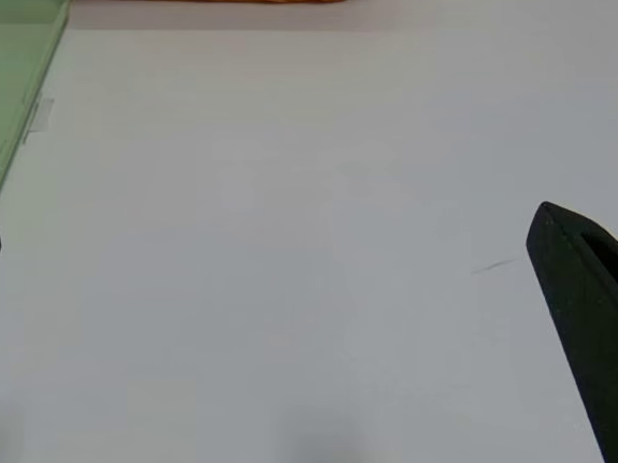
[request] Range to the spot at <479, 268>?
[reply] 0.287 m, roughly.
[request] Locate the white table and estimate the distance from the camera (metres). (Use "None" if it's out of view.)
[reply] <260, 112>, 0.360 m
